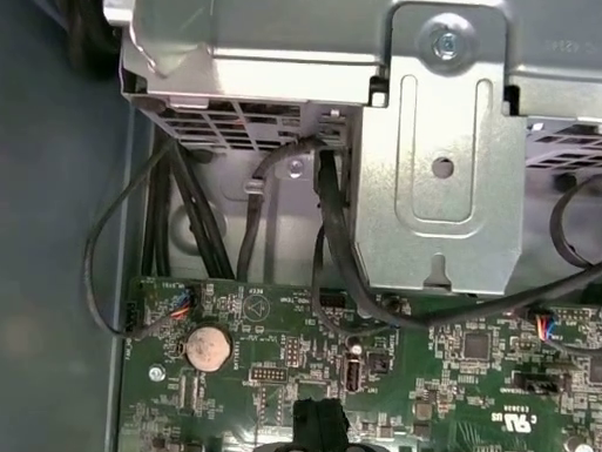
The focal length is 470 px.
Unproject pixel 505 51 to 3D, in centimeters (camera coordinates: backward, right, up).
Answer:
(-13.7, 6.0, 5.1)

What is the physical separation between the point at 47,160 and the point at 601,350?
241 millimetres

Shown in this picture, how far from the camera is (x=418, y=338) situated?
0.708ft

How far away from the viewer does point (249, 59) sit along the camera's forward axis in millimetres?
138

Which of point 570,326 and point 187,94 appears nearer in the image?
point 187,94

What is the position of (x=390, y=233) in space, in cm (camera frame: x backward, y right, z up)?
(-13.5, 2.6, -0.2)

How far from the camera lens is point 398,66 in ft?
0.45

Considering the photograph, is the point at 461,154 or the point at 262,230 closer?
the point at 461,154

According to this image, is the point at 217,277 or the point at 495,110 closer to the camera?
the point at 495,110

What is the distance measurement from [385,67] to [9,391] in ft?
0.47

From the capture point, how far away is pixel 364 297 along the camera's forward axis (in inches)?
6.05

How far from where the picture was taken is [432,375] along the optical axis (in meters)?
0.21

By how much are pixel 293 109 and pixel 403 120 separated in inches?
1.37

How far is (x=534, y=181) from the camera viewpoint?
9.13 inches

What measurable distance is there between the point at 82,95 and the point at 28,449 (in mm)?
120

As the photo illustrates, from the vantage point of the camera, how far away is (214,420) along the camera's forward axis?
213 millimetres

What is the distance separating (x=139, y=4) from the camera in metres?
0.08

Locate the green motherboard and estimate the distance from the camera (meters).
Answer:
(466, 376), 0.215 meters
